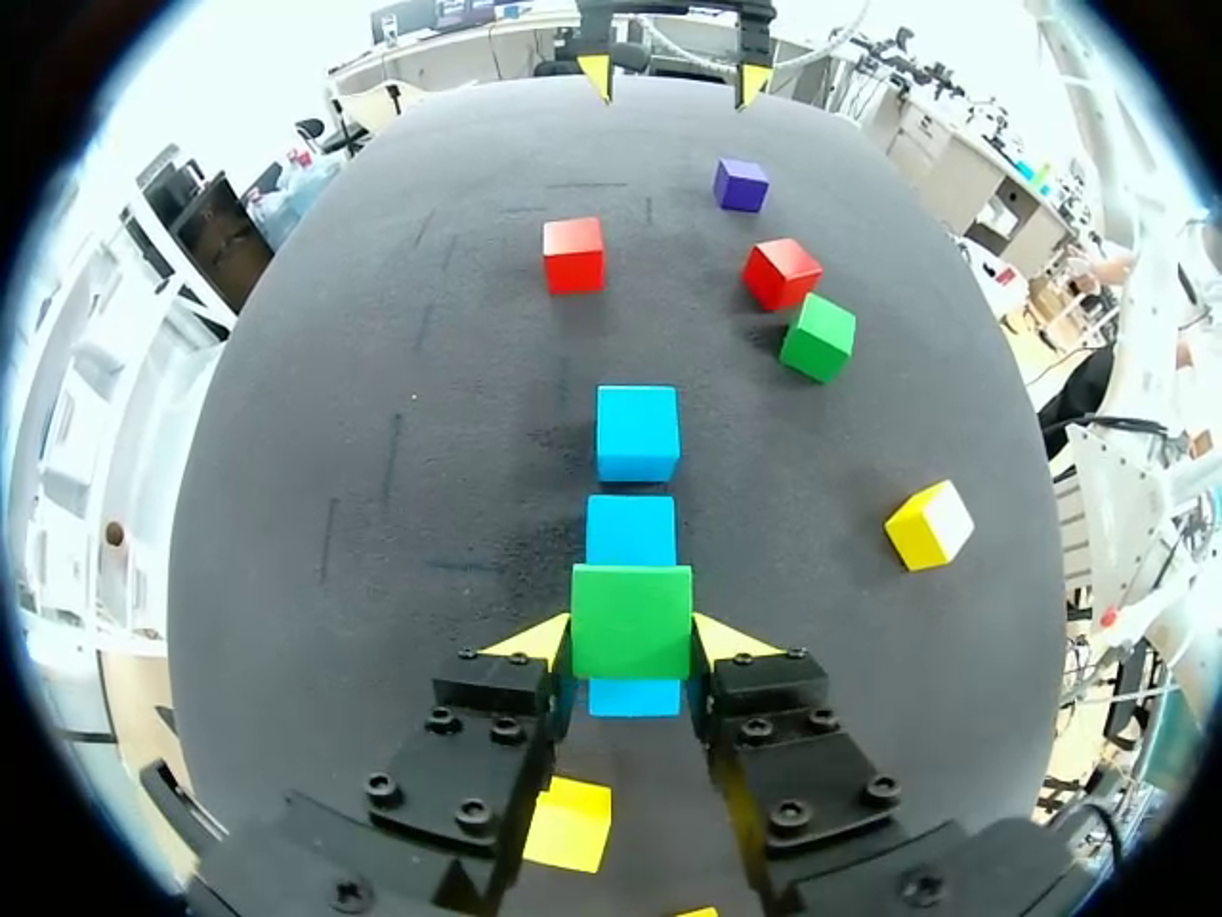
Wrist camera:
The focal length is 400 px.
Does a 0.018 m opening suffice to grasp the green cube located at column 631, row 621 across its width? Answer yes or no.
No.
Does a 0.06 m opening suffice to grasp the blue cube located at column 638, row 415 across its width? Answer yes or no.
Yes.
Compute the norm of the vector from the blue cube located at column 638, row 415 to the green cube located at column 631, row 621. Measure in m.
0.079 m or so.
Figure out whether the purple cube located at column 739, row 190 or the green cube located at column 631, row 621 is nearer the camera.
The closer one is the green cube.
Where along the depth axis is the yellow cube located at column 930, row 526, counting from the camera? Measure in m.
Close to 0.142 m.
